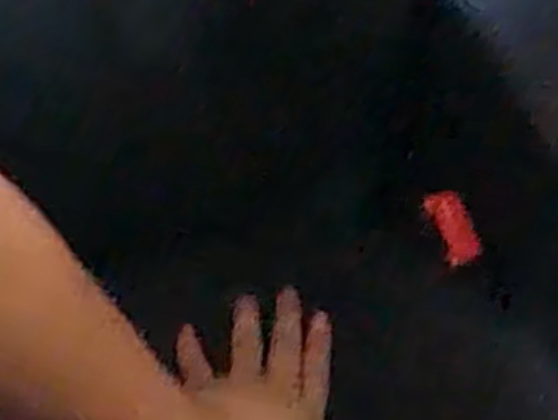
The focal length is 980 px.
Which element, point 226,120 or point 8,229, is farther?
point 226,120

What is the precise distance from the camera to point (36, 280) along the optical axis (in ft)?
1.058

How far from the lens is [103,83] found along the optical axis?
0.644m

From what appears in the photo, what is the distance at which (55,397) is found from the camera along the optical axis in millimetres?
343

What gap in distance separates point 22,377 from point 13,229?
0.179 ft

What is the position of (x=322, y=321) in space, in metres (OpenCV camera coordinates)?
(0.026, 0.066, 0.585)

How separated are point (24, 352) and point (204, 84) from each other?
13.09 inches

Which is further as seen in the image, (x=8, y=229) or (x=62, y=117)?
(x=62, y=117)

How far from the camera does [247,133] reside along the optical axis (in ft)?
2.102

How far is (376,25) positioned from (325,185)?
111 mm

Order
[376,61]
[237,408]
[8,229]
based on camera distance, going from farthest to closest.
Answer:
[376,61] → [237,408] → [8,229]

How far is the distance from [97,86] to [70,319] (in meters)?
0.330

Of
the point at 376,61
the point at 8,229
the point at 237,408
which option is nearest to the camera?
the point at 8,229

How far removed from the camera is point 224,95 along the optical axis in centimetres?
63.9

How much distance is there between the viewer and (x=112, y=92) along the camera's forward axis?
0.646m

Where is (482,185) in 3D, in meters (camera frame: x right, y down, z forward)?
(0.132, -0.016, 0.628)

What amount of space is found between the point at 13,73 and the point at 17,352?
34.4 cm

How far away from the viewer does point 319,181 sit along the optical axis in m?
0.645

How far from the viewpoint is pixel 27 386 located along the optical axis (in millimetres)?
340

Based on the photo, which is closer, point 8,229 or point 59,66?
point 8,229

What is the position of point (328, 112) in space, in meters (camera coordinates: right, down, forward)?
(0.032, -0.062, 0.629)

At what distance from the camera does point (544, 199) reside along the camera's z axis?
615 mm
